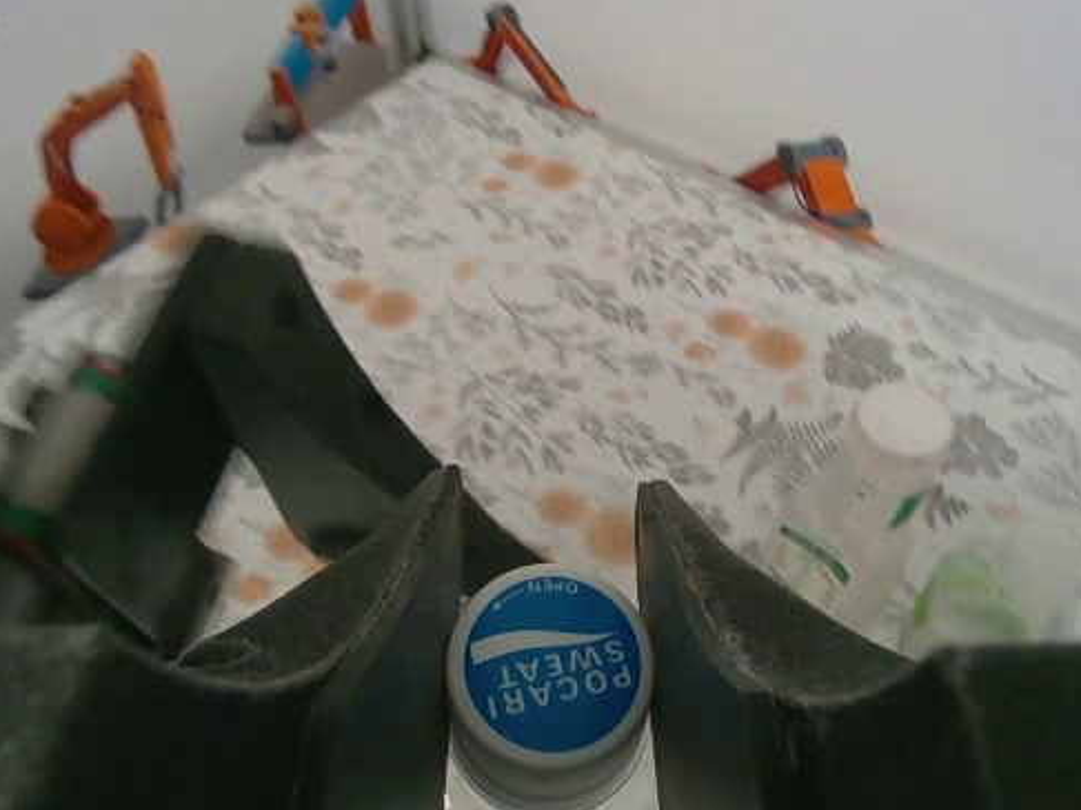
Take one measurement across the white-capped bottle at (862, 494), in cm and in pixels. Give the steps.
Actual span: about 4.6 cm
Opposite edges: (818, 471), (914, 522)
Span in pixels = sqrt((914 - 818)^2 + (522 - 471)^2) = 109 px
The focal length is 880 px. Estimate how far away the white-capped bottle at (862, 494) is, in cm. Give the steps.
Depth = focal length * actual span / span in pixels = 880 * 4.6 / 109 = 37.1 cm
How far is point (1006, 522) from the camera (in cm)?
54.4
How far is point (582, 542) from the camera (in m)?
0.546
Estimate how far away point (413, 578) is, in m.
0.098
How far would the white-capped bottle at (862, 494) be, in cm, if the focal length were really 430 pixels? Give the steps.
Depth = focal length * actual span / span in pixels = 430 * 4.6 / 109 = 18.1 cm
